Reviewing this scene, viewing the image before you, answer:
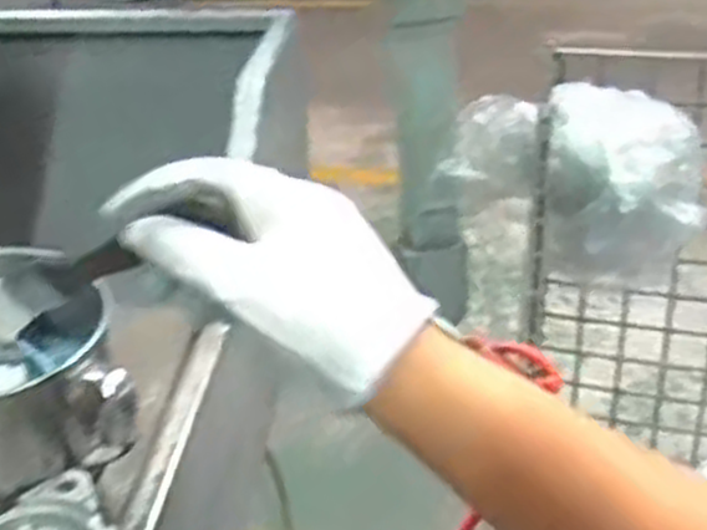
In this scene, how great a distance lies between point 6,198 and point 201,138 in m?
0.205

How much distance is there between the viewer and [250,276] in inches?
14.76

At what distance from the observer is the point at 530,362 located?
52.3cm

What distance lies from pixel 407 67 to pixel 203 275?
596 mm

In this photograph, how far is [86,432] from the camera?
508mm

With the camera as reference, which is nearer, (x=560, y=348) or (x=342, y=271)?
(x=342, y=271)

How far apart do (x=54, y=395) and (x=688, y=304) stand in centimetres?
93.3

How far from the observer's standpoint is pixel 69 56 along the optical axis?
0.845 meters

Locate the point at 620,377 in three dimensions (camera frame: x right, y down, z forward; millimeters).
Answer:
(337, 141, 1309)

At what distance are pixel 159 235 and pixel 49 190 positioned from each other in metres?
0.554

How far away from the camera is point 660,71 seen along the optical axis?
1.043m

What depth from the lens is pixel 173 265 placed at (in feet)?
1.261

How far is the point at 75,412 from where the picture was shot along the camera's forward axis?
503 mm

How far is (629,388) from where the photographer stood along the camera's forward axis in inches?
51.65

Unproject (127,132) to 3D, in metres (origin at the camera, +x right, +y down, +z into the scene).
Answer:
(-0.201, -0.118, 0.867)

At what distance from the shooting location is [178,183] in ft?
1.279

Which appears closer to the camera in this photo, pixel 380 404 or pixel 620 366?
pixel 380 404

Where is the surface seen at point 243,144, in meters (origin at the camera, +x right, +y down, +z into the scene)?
(-0.073, -0.079, 0.646)

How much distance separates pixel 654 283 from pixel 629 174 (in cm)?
45.0

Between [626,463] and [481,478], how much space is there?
53mm

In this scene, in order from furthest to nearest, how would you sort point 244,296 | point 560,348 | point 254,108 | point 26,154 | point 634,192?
1. point 560,348
2. point 26,154
3. point 634,192
4. point 254,108
5. point 244,296

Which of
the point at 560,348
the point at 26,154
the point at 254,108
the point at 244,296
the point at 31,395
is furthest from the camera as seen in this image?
the point at 560,348

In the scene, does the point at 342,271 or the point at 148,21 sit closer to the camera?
the point at 342,271
